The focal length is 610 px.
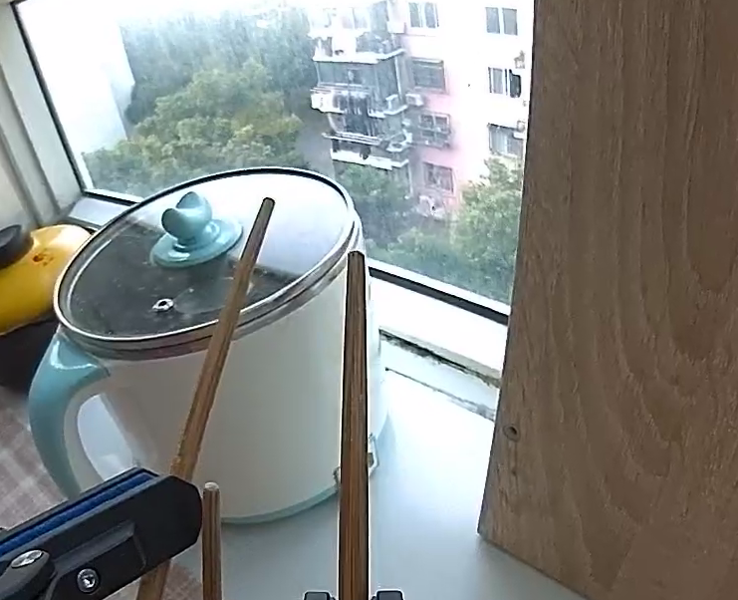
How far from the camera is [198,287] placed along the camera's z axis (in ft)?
0.928

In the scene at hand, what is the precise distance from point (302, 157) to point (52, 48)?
375 millimetres

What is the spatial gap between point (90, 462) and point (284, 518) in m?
0.122

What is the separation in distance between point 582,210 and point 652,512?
0.132 m

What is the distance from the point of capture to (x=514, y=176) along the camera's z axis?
0.368m

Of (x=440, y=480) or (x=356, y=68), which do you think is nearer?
(x=440, y=480)

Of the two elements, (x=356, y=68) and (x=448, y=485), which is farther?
(x=356, y=68)

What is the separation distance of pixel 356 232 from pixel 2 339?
308 millimetres

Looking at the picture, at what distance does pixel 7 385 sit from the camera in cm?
47.3

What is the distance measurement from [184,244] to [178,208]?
21mm

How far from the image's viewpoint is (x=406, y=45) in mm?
361

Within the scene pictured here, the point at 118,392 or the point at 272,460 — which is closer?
the point at 118,392

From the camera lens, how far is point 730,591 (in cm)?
21.5

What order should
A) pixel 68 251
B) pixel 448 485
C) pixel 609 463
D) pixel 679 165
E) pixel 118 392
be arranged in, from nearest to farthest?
1. pixel 679 165
2. pixel 609 463
3. pixel 118 392
4. pixel 448 485
5. pixel 68 251

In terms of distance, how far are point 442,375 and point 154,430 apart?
0.690 feet

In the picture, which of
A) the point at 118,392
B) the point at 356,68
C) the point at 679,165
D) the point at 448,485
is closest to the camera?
the point at 679,165

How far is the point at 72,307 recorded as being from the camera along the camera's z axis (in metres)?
0.291

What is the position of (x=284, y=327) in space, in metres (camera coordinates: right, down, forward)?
(-0.037, 0.012, 0.271)

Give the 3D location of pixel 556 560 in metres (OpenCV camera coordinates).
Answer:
(0.099, 0.131, 0.286)

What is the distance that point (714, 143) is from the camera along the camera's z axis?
0.548 feet

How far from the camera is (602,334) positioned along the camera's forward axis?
0.731ft

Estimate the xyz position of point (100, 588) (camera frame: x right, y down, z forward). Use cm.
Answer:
(-5.5, 5.6, 10.6)

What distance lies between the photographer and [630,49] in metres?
0.173
